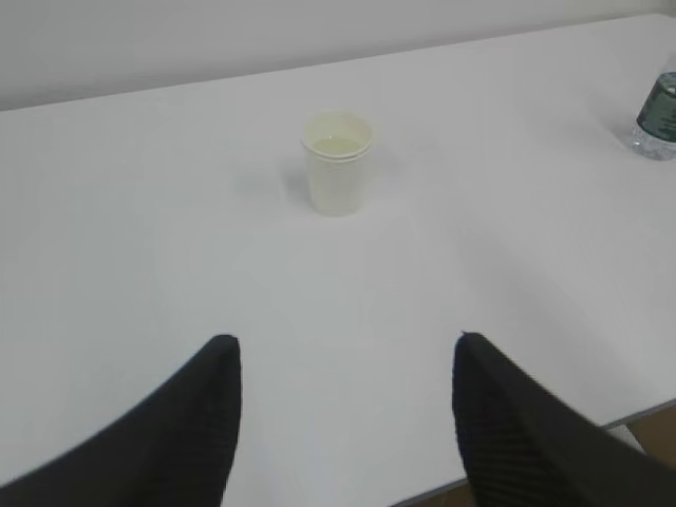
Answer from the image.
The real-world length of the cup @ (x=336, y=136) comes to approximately 0.104 m.
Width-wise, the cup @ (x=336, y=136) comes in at 0.052 m.
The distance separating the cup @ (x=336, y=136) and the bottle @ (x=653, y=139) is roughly 0.359 m.
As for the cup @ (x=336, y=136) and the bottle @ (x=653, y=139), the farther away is the bottle.
